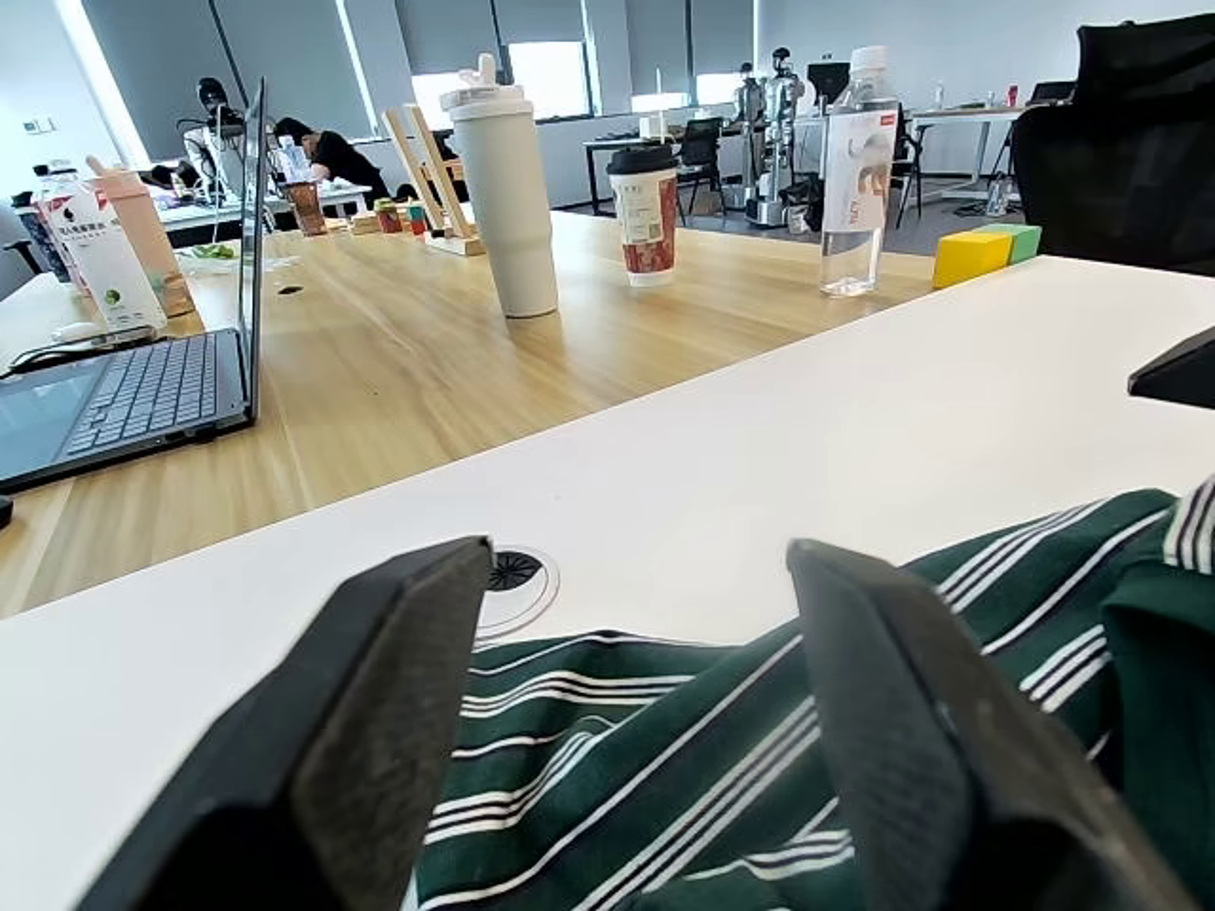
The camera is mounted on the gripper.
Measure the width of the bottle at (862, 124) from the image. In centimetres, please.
Something like 5 centimetres.
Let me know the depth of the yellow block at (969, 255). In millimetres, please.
523 millimetres from the camera.
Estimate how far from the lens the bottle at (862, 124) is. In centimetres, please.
Looks like 50 centimetres.
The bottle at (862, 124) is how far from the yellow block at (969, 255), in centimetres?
Somewhere around 15 centimetres.
